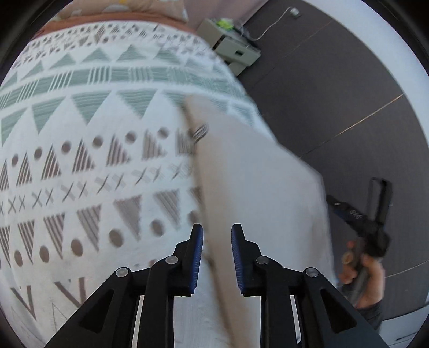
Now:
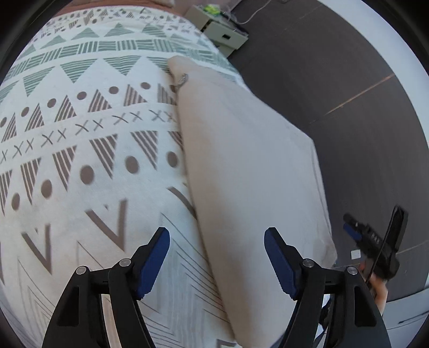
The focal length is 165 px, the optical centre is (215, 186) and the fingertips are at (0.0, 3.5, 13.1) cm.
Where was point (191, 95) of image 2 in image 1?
[210, 151]
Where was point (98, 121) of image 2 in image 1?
[119, 176]
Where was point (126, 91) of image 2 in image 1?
[144, 139]
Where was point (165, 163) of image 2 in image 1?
[187, 224]
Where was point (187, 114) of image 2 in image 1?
[207, 172]
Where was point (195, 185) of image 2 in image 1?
[214, 241]
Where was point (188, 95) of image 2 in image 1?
[207, 150]
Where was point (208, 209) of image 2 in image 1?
[225, 263]
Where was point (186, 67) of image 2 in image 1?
[205, 113]
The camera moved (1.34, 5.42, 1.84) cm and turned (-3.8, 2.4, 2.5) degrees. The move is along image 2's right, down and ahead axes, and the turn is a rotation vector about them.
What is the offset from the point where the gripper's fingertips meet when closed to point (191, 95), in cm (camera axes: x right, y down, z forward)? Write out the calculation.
Same point in image 1: (210, 151)
Lens distortion: too large to triangulate
Depth by eye ≈ 18.1 cm
Right of the camera ≈ -3.1 cm
Down from the camera ≈ -11.3 cm
Offset = (right, down, depth) - fingertips = (-3.1, -11.3, 18.1) - (0.0, 3.5, 13.1) = (-3.1, -14.8, 5.0) cm
Between the fingers? no
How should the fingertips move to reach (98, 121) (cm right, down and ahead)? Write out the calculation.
Same point in image 1: (119, 176)
Lens distortion: too large to triangulate
Depth by eye ≈ 13.0 cm
Right of the camera ≈ -12.3 cm
Down from the camera ≈ -6.8 cm
Offset = (right, down, depth) - fingertips = (-12.3, -6.8, 13.0) - (0.0, 3.5, 13.1) = (-12.3, -10.3, -0.1) cm
Between the fingers? no
